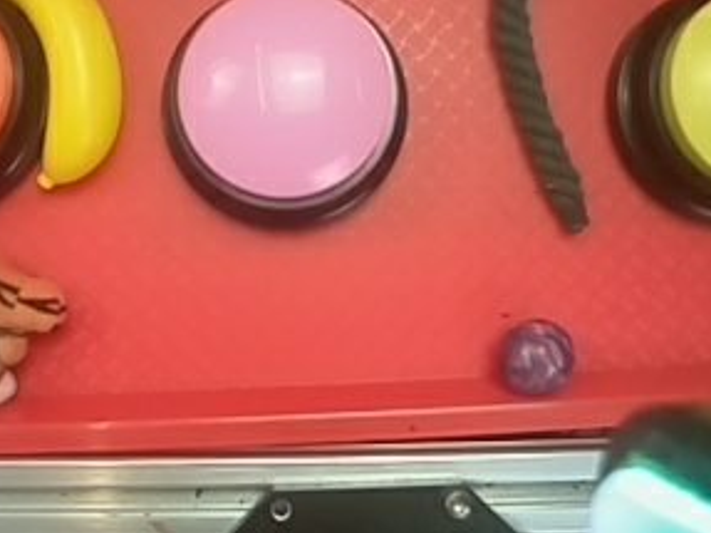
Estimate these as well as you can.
[request] Depth reading at the spot at [521, 105] in inches? Round it.
[reply] 12 in, roughly.
[request] How far into the scene is the spot at [142, 368], counting from the camera in inches? Round it.
[reply] Depth: 12 in.
[request] Judging from the image, how far is the spot at [40, 298] from the spot at [142, 368] in inches? Round it.
[reply] My estimate is 2 in.
[request] What distance separates the spot at [457, 78] from the camera in inches? Round it.
[reply] Approximately 12 in.
[request] Let me know the depth of the spot at [40, 298]. I need it in inches. Round it.
[reply] It's about 11 in away.
[request] The spot at [434, 313]: less than 6 in from camera? Yes or no?
[reply] no
